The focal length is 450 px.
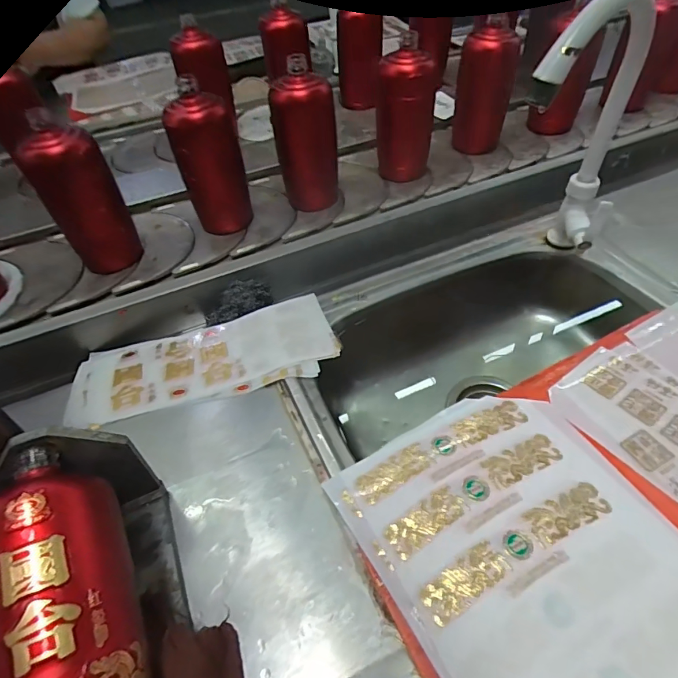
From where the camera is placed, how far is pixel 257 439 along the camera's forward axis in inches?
17.01

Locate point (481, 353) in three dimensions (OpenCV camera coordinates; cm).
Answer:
(19.7, 2.0, 61.8)

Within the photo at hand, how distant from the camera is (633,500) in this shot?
1.183ft

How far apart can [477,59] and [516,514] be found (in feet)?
2.04

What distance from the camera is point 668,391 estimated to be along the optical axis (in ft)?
1.41

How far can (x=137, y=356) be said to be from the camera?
20.45 inches

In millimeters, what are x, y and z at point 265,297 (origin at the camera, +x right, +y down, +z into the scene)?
(-93, -53, 568)

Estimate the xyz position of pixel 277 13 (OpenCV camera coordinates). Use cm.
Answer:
(-10.5, -55.6, 76.2)

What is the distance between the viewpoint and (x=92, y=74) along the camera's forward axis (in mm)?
1081

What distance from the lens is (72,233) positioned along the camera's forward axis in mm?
547

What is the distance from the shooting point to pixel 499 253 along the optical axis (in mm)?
605

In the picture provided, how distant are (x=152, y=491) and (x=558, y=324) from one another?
1.697 ft

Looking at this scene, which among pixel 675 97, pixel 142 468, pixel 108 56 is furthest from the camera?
pixel 108 56

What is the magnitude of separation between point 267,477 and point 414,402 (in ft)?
0.84

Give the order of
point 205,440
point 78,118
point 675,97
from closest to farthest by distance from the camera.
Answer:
point 205,440 → point 675,97 → point 78,118

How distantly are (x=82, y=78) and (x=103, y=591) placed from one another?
1226 millimetres

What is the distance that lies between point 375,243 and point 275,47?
16.43 inches

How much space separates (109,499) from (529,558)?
30.7cm

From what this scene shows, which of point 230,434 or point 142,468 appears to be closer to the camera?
point 142,468

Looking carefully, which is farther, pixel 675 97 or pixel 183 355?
pixel 675 97

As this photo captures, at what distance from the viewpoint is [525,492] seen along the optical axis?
0.37 m

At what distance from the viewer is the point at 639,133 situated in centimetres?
75.1

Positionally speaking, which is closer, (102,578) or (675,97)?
(102,578)
